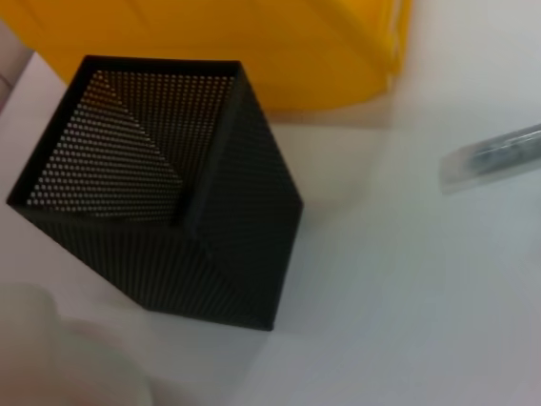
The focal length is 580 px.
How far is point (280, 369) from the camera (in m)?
0.270
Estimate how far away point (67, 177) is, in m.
0.234
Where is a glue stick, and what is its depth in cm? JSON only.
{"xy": [533, 144], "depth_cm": 28.9}
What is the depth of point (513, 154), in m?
0.292
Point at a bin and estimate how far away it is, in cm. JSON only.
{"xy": [239, 26], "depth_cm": 28.5}
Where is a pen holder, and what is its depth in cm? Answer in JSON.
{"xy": [163, 207], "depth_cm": 30.0}
